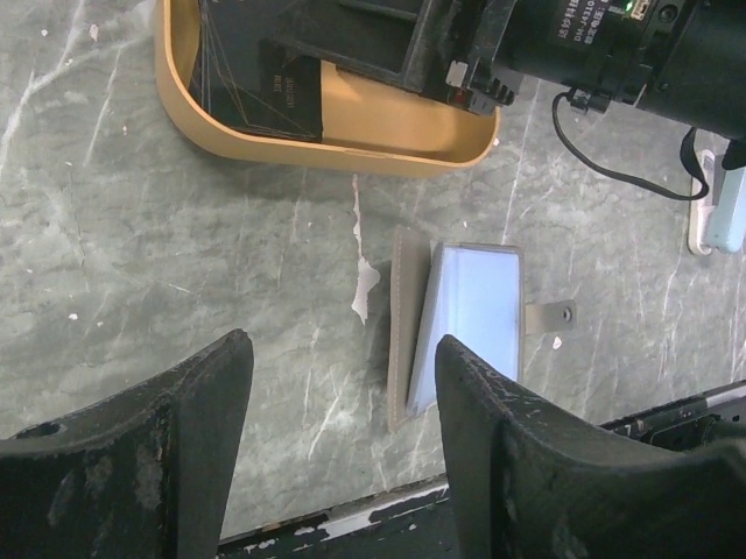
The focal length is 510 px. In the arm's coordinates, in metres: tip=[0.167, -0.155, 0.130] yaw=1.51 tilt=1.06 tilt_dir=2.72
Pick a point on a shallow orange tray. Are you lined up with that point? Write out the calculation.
Shallow orange tray: at (400, 134)
Going straight down, the gripper lands at: (217, 329)
Offset right in the picture: about 0.106 m
Offset up in the picture: about 0.120 m
Picture right, in the arm's axes = (cos(yaw), sin(yaw)) = (cos(1.51), sin(1.51)) = (0.061, 0.998)
Picture up, in the arm's axes = (-sin(yaw), cos(yaw)) = (-0.998, 0.061)
Move = offset right * picture right + offset up * picture up = 0.106 * (0.061, 0.998) + 0.120 * (-0.998, 0.061) = (-0.113, 0.113) m
New position = tip + move = (0.167, -0.155) + (-0.113, 0.113) = (0.054, -0.042) m
Length of the move = sqrt((-0.113)^2 + 0.113^2) = 0.160 m
Lined up (within 0.02 m)? 0.160 >= 0.02, so no
